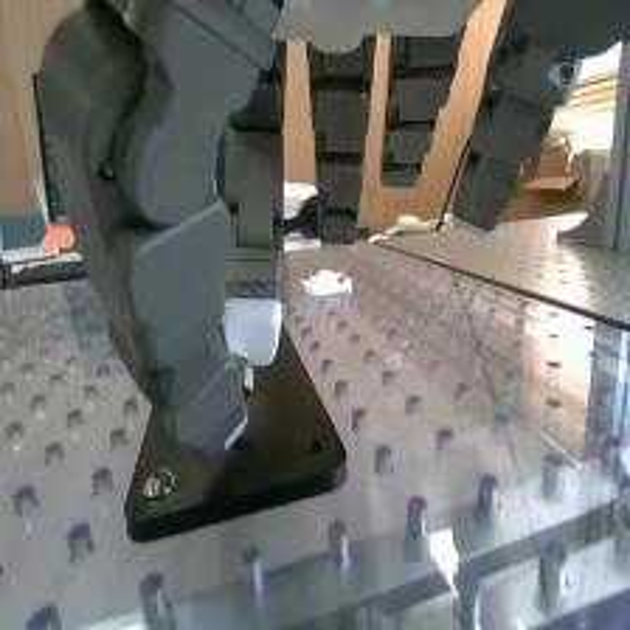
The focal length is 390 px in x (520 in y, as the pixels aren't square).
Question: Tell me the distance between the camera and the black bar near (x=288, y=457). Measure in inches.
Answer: 5.1 in

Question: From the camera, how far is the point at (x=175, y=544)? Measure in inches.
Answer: 4.4 in

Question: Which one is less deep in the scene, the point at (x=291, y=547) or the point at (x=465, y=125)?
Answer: The point at (x=291, y=547)

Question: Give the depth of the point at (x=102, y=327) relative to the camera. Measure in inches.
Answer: 12.0 in

